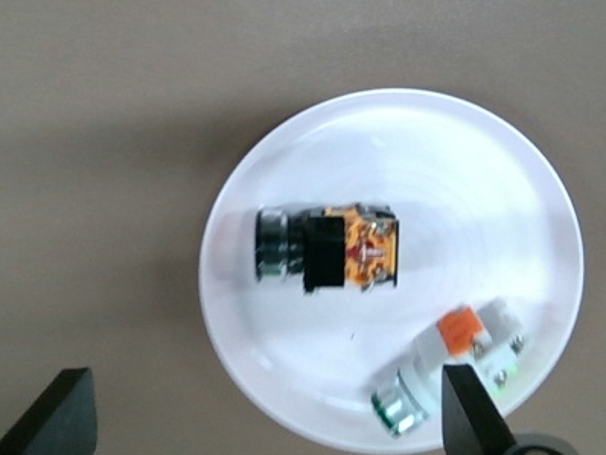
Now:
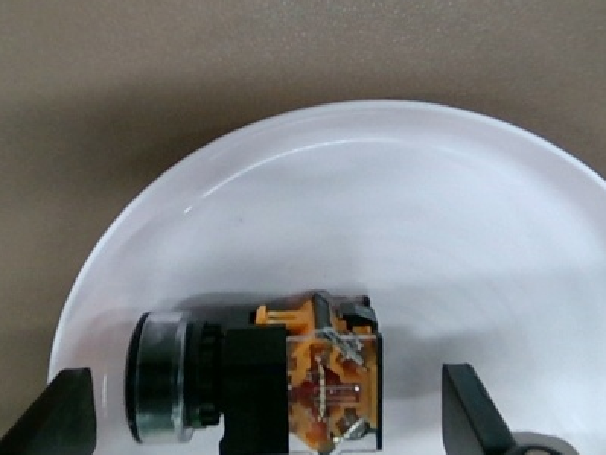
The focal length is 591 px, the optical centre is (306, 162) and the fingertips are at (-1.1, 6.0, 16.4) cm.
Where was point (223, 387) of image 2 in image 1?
[308, 247]
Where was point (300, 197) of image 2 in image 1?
[350, 145]
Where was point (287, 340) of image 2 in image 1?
[344, 222]
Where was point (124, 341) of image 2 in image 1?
[243, 230]
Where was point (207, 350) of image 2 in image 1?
[299, 229]
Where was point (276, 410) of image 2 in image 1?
[337, 260]
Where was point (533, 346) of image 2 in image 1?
[487, 240]
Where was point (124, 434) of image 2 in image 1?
[250, 276]
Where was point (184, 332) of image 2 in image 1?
[286, 220]
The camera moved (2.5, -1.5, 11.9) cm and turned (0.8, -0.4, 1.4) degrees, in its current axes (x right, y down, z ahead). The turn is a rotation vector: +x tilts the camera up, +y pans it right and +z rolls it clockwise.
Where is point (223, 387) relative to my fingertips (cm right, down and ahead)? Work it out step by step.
Same point in image 1: (308, 247)
Lens distortion: small
With the camera's turn undone = (308, 247) rotated by (-0.8, 0.4, -1.4) degrees = (314, 255)
Disparity in y = 255 - 387 = -132 px
Pixels from centre = 255 - 162 = 93 px
Depth = (focal length * move down - pixels from centre * move ahead) / disparity = (591 * (-1.5) - 93 * 11.9) / (-132) = (-886.5 - 1106.7) / (-132) = -1993.2 / (-132) = 15.1 cm
Right of the camera = (x - centre x) * depth / focal length = (223 - 306) * 15.1 / 591 = -2.1 cm
Down from the camera = (y - centre y) * depth / focal length = (387 - 162) * 15.1 / 591 = 5.7 cm
Offset = (right, down, depth) - fingertips = (-2.1, 5.7, 15.1) - (-1.1, 6.0, 16.4) = (-1.0, -0.3, -1.3) cm
Would the fingertips close on that exact spot? yes
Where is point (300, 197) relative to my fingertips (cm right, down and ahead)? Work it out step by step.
Same point in image 1: (350, 145)
Lens distortion: small
With the camera's turn undone = (350, 145) rotated by (-0.8, 0.4, -1.4) degrees = (354, 152)
Disparity in x = 354 - 300 = 54 px
Pixels from centre = 354 - 306 = 48 px
Depth = (focal length * move right - pixels from centre * move ahead) / disparity = (591 * 2.5 - 48 * 11.9) / 54 = (1477.5 - 571.2) / 54 = 906.3 / 54 = 16.8 cm
Right of the camera = (x - centre x) * depth / focal length = (300 - 306) * 16.8 / 591 = -0.2 cm
Down from the camera = (y - centre y) * depth / focal length = (197 - 162) * 16.8 / 591 = 1.0 cm
Offset = (right, down, depth) - fingertips = (-0.2, 1.0, 16.8) - (-1.1, 6.0, 16.4) = (0.9, -5.0, 0.4) cm
Would the fingertips close on that exact spot? no
